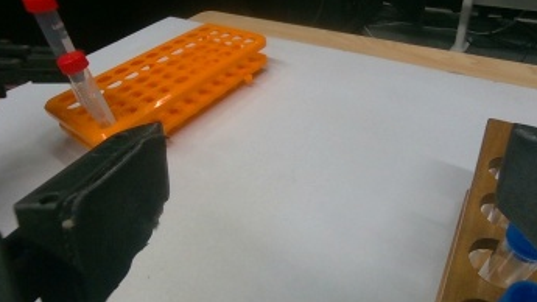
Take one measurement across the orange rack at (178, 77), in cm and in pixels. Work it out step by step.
Real size ≈ 24.1 cm
Opposite edges: (72, 135), (265, 40)
Size in the image = sqrt((265 - 72)^2 + (135 - 40)^2) = 215 px
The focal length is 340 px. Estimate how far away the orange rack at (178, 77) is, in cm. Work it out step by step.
Distance from the camera = focal length * real size / size in the image = 340 * 24.1 / 215 = 38.1 cm
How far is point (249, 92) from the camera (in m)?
0.429
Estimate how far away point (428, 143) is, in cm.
32.5
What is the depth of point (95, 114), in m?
0.307
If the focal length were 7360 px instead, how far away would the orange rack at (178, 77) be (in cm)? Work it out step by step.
Distance from the camera = focal length * real size / size in the image = 7360 * 24.1 / 215 = 825.0 cm
